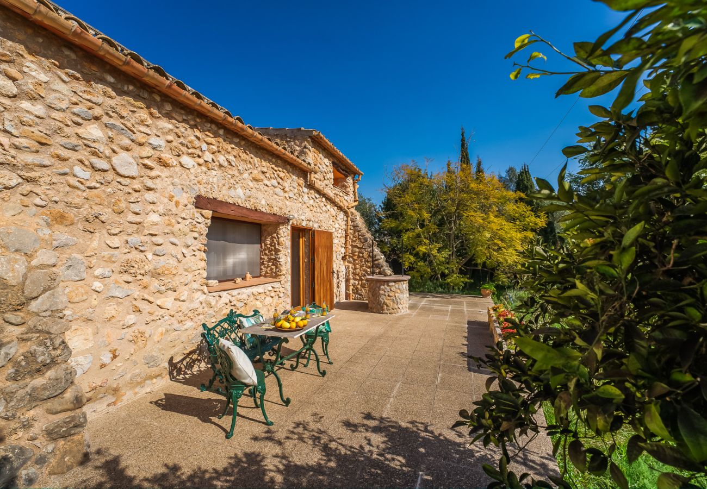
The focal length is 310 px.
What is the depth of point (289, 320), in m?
3.703
